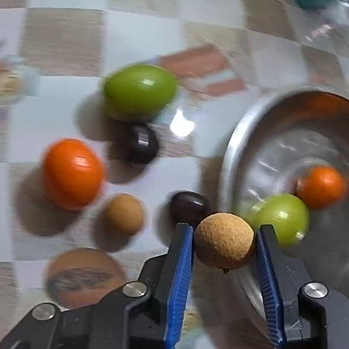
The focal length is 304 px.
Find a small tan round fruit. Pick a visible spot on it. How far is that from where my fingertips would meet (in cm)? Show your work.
Where the fingertips would meet: pixel (219, 231), depth ≈ 13.1 cm
Small tan round fruit: pixel (224, 241), depth ≈ 11.2 cm
Forward = object depth − fingertip depth = 11.2 − 13.1 = -1.9 cm
Right of the fingertips ≈ 0.2 cm
Down from the fingertips ≈ -0.1 cm
Distance = √(forward² + right² + down²) = √((-1.9)² + 0.2² + (-0.1)²) = 1.9 cm
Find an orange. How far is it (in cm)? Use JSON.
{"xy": [319, 185], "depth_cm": 22.6}
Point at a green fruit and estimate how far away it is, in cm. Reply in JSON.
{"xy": [139, 90], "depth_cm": 18.0}
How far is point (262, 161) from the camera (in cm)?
24.5
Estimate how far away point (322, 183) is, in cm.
22.5
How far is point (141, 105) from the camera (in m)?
0.183
